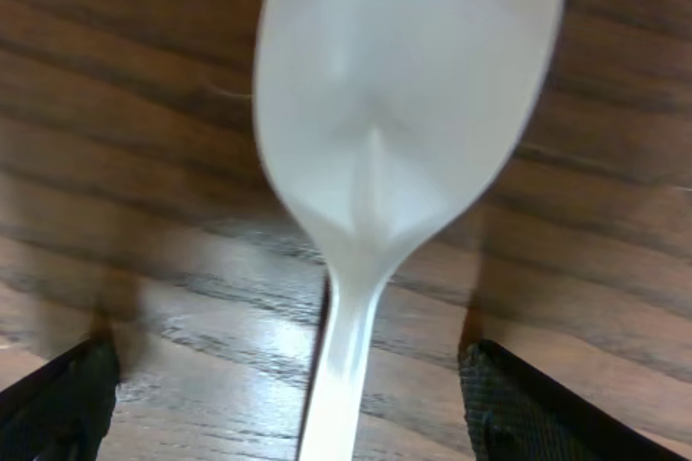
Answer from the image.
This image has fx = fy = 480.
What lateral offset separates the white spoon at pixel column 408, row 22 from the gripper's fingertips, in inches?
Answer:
0.7 in right
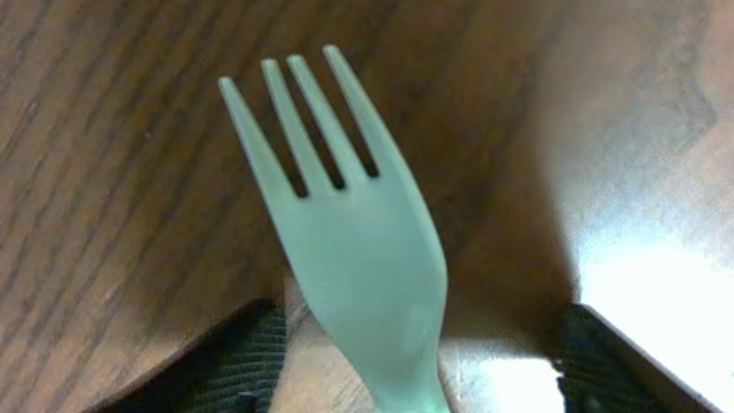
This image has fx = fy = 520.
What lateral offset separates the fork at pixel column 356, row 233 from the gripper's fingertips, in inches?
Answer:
0.4 in left
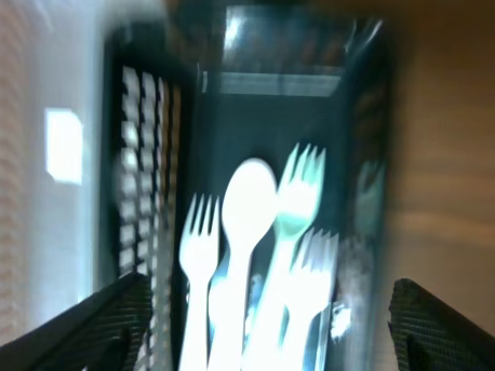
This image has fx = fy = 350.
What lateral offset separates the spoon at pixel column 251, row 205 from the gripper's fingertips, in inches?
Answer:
0.4 in left
